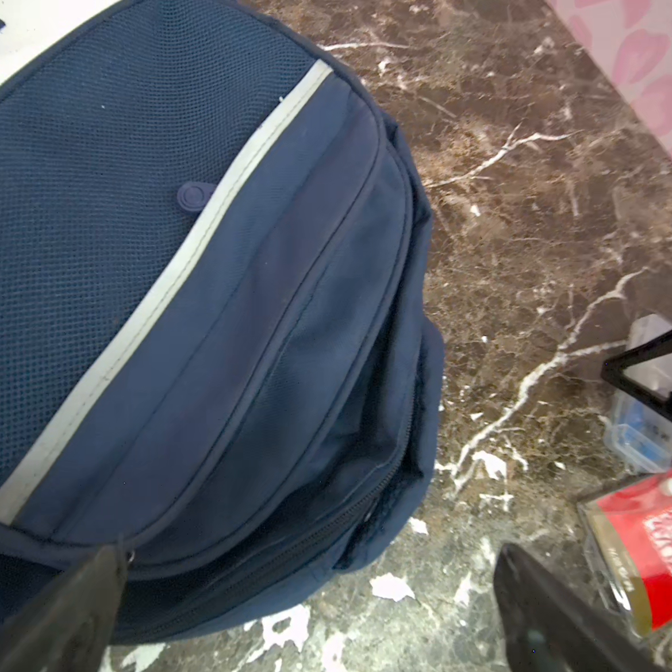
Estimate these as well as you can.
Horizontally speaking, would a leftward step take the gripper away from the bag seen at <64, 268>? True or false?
False.
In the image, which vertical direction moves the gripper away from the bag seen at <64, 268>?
Down.
